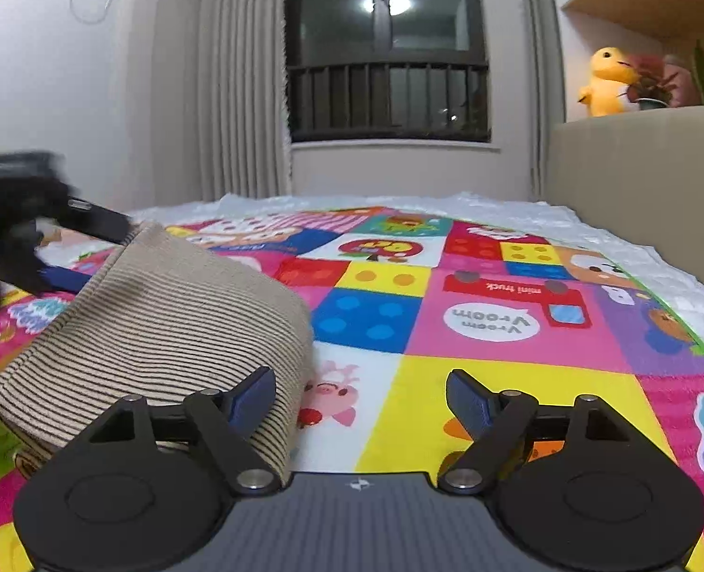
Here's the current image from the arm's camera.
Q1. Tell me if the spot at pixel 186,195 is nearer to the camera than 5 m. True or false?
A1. True.

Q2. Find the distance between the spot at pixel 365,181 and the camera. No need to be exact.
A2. 2.1 m.

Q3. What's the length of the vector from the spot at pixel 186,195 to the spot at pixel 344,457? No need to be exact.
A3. 2.4 m.

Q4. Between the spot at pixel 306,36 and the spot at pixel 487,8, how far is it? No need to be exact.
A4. 1.2 m.

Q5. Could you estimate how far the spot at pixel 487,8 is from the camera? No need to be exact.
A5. 1.6 m.

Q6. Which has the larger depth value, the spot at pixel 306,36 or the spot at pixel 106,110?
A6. The spot at pixel 306,36.

